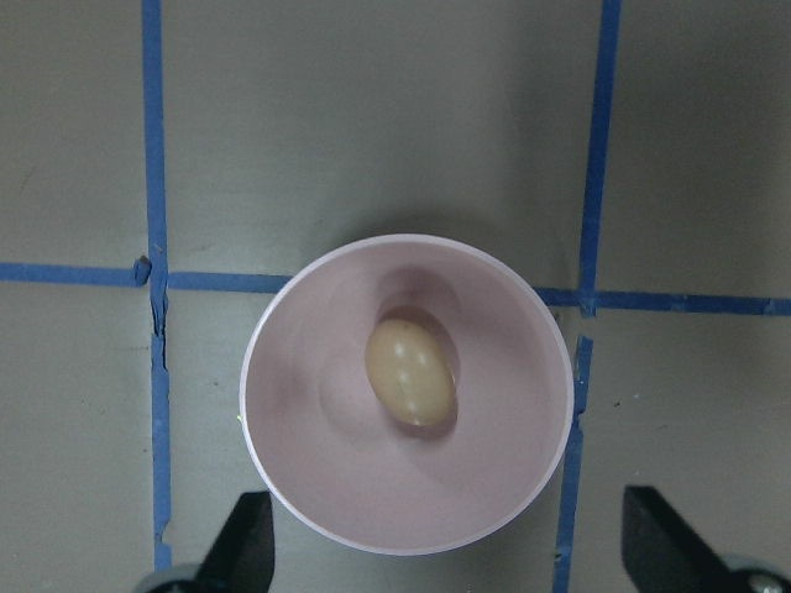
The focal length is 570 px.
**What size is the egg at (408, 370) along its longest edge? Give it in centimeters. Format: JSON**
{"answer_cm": 5.7}

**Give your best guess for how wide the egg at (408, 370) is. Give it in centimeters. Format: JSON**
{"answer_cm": 3.9}

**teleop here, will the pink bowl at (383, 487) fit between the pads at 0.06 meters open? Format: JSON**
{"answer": false}

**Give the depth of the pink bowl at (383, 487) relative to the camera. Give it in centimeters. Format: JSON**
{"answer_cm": 30.0}

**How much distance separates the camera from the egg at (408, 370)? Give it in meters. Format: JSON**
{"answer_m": 0.279}

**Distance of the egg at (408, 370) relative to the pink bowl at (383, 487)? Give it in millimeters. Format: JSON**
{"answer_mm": 69}

